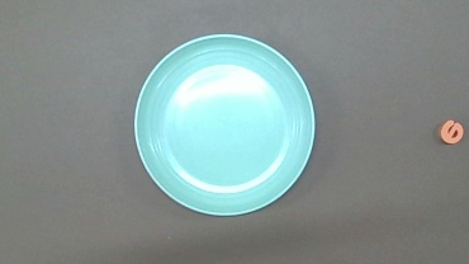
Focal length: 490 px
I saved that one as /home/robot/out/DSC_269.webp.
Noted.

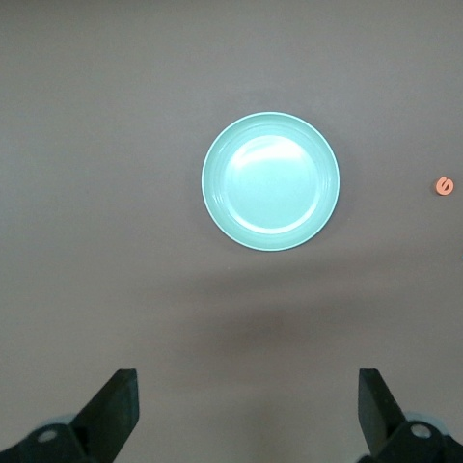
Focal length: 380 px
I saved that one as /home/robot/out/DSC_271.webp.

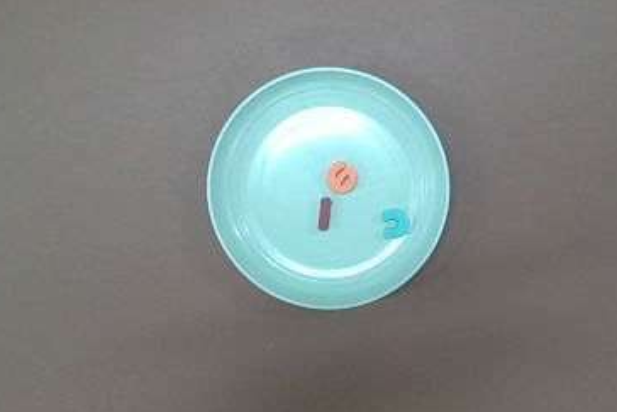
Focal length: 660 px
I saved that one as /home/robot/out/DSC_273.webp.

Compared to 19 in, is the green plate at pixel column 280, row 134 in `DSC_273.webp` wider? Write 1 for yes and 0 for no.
0
